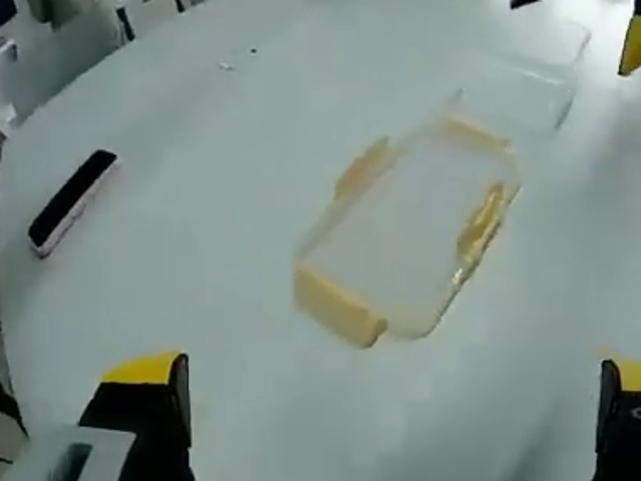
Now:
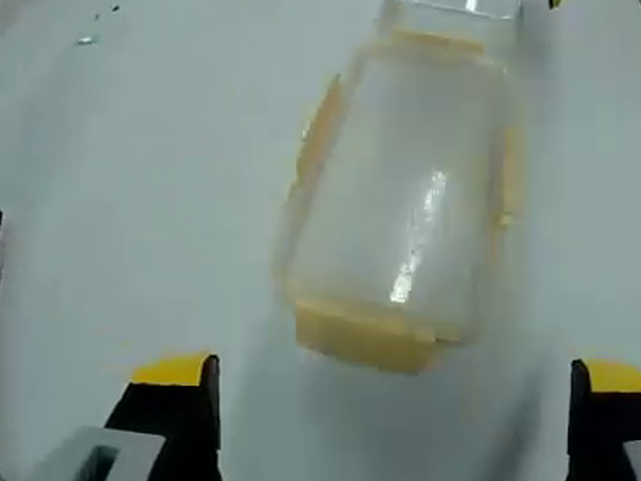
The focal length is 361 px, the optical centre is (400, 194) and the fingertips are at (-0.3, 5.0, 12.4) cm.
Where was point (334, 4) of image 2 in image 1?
[413, 91]
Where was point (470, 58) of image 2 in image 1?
[500, 149]
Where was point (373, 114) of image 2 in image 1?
[408, 172]
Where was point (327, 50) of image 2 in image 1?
[395, 122]
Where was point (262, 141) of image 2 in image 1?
[323, 171]
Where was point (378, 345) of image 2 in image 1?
[342, 315]
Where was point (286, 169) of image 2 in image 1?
[328, 191]
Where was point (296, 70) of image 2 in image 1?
[367, 131]
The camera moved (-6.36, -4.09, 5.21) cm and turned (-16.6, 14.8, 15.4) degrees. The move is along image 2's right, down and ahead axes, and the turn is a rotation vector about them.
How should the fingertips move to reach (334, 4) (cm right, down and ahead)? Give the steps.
Same point in image 1: (413, 91)
Lens distortion: too large to triangulate
Depth ≈ 25.7 cm
Right of the camera ≈ -5.3 cm
Down from the camera ≈ -15.3 cm
From the fingertips = (right, down, depth) - fingertips = (-5.3, -15.3, 25.7) - (-0.3, 5.0, 12.4) = (-5.0, -20.3, 13.3) cm
If I closed now, would that point be between the fingertips? no
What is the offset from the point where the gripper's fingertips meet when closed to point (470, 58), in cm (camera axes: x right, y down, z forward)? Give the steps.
Same point in image 1: (500, 149)
Lens distortion: small
Without the rotation = (500, 149) rotated by (16.6, -14.8, -15.4) degrees = (378, 25)
Shift in x = 378 - 470 = -92 px
Pixels from centre = 378 - 400 = -22 px
Depth = (focal length * move right - pixels from centre * move ahead) / shift = (361 * (-6.36) - (-22) * 5.21) / (-92) = (-2295.96 - (-114.62)) / (-92) = -2181.34 / (-92) = 23.7 cm
Right of the camera ≈ 4.9 cm
Down from the camera ≈ -9.6 cm
From the fingertips = (right, down, depth) - fingertips = (4.9, -9.6, 23.7) - (-0.3, 5.0, 12.4) = (5.2, -14.6, 11.3) cm
If I closed now, would that point be between the fingertips? no
